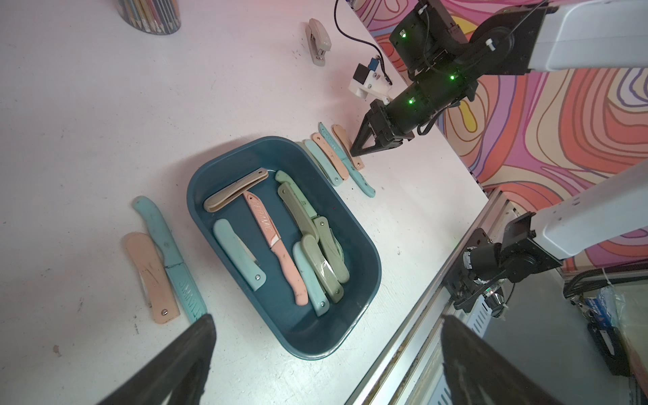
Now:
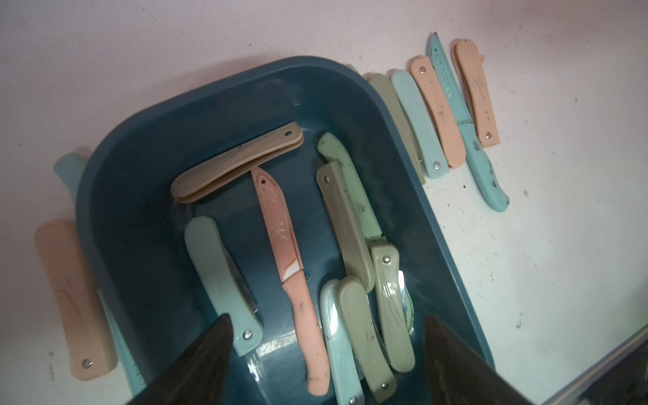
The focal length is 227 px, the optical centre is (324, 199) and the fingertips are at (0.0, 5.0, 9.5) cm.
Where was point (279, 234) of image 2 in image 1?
[264, 223]
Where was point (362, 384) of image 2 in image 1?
[325, 293]
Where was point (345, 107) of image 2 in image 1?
[286, 156]
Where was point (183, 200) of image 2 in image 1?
[212, 210]
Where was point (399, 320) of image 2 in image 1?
[336, 254]
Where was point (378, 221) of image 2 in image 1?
[314, 208]
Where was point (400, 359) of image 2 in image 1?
[341, 276]
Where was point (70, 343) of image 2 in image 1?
[152, 302]
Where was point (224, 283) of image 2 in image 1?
[240, 251]
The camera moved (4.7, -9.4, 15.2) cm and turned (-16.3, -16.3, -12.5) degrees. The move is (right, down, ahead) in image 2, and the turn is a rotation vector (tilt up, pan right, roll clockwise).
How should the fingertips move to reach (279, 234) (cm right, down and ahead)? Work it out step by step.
Match in image 1: (264, 223)
Lens distortion: small
With the camera's turn undone = (264, 223) rotated by (16.3, 16.3, 12.5) degrees = (333, 152)
Parallax in y = 152 - 234 = -82 px
Pixels from centre = 152 - 199 = -47 px
Depth = (focal length * move down - pixels from centre * move ahead) / parallax = (227 * (-9.4) - (-47) * 15.2) / (-82) = (-2133.8 - (-714.4)) / (-82) = -1419.4 / (-82) = 17.3 cm
Right of the camera ~ -3.5 cm
Down from the camera ~ 2.5 cm
From the fingertips = (right, down, depth) - fingertips = (-3.5, 2.5, 17.3) - (0.0, 5.0, 9.5) = (-3.5, -2.5, 7.8) cm
Between the fingers? no
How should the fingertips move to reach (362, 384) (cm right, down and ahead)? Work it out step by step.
Match in image 1: (325, 293)
Lens distortion: small
With the camera's turn undone = (325, 293) rotated by (16.3, 16.3, 12.5) degrees = (376, 230)
Parallax in y = 230 - 384 = -154 px
Pixels from centre = 230 - 199 = 31 px
Depth = (focal length * move down - pixels from centre * move ahead) / parallax = (227 * (-9.4) - 31 * 15.2) / (-154) = (-2133.8 - 471.2) / (-154) = -2605 / (-154) = 16.9 cm
Right of the camera ~ 2.9 cm
Down from the camera ~ 13.0 cm
From the fingertips = (right, down, depth) - fingertips = (2.9, 13.0, 16.9) - (0.0, 5.0, 9.5) = (2.9, 8.0, 7.4) cm
Between the fingers? no
